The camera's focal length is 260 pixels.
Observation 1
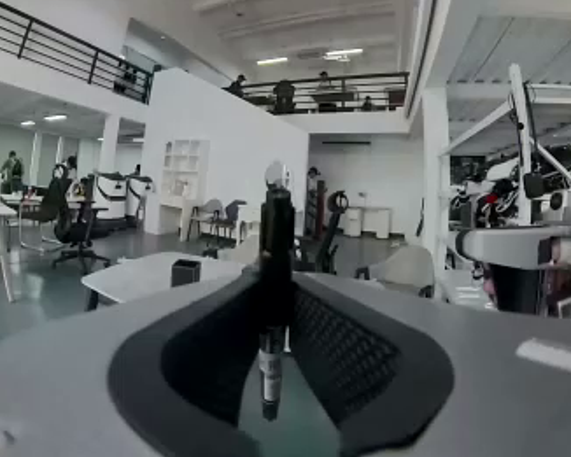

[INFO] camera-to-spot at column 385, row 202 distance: 5.9 m.
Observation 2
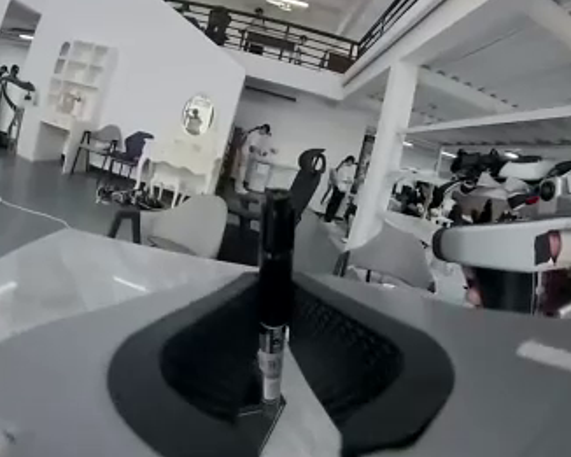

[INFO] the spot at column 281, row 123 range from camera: 5.4 m.
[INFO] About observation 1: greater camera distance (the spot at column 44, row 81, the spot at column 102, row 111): The spot at column 102, row 111.
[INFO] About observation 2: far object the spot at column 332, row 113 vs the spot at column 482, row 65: The spot at column 332, row 113.
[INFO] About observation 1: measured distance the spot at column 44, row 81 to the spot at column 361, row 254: 6.7 m.
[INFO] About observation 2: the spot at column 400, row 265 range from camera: 1.5 m.
